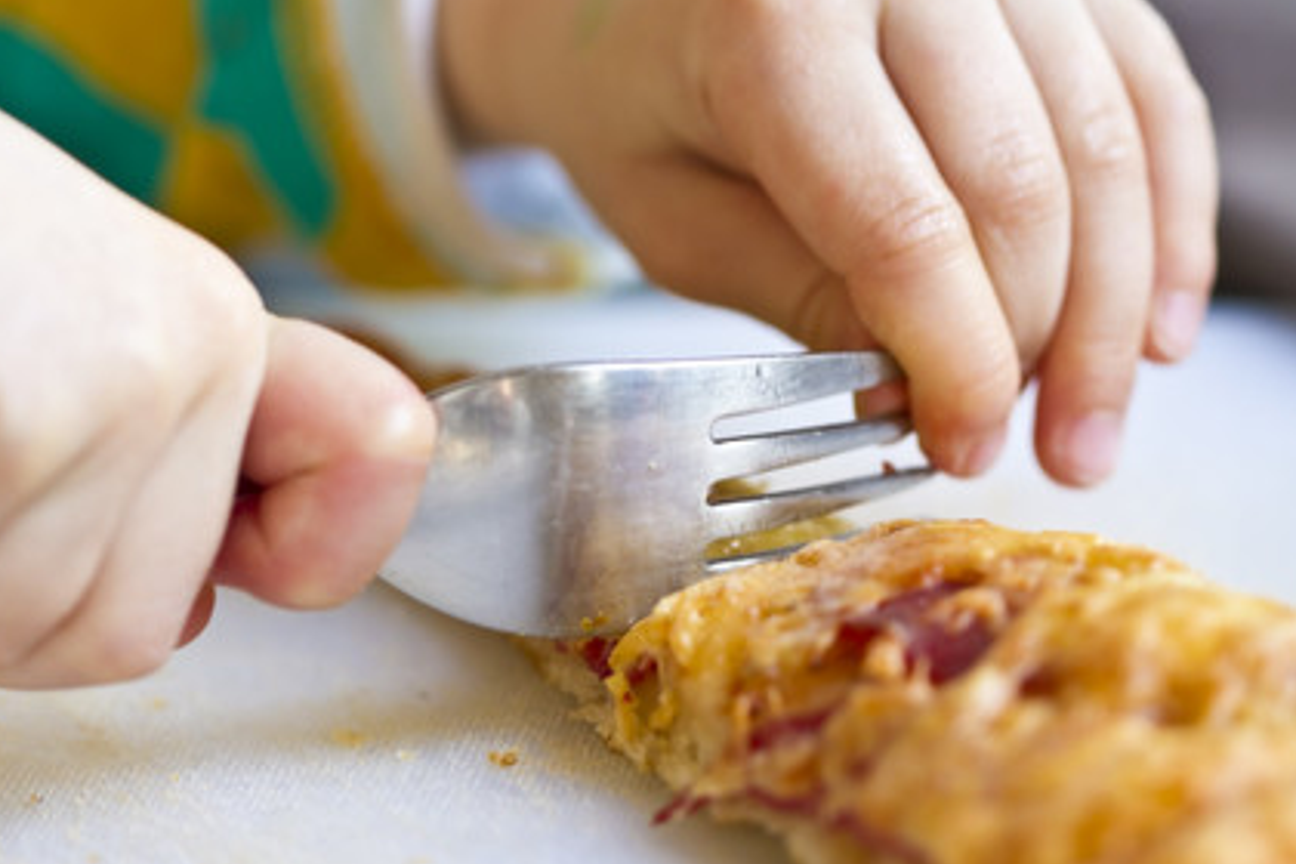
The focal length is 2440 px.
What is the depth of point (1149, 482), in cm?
35.0
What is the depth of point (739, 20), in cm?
30.7
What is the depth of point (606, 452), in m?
0.261
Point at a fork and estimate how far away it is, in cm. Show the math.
Location: (627, 482)
Edges: (387, 563), (905, 421)
Size in pixels = sqrt((905 - 387)**2 + (563 - 421)**2) = 537 px
Real size ~ 5.8 cm
Distance = focal length * real size / size in pixels = 2440 * 5.8 / 537 = 26.4 cm
